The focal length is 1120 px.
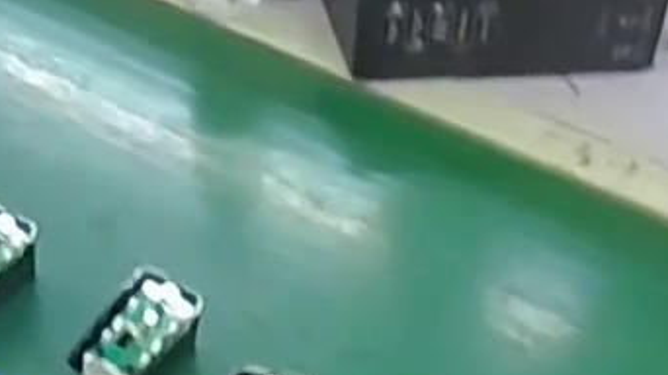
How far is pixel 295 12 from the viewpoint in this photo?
933 millimetres

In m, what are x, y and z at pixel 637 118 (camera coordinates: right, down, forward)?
(0.222, -0.051, 0.806)

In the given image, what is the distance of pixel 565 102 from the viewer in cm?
82.4

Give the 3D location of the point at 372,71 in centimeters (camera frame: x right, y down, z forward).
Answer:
(2.8, -8.5, 82.3)

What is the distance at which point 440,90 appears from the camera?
0.84m

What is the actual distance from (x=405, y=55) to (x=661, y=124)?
0.629ft

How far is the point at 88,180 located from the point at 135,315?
0.701 ft

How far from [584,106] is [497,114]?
0.07 m

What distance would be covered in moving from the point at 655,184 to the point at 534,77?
5.63 inches

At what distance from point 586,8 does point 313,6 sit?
0.776 ft

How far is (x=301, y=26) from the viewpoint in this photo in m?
0.93

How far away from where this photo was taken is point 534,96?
0.83m

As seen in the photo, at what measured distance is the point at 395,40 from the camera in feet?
2.64

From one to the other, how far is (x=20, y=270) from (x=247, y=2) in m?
0.34

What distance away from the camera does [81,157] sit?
2.634ft

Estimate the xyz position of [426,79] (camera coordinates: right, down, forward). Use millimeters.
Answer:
(70, -82, 845)

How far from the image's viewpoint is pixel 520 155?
790 mm

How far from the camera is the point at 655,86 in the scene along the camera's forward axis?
0.84 m
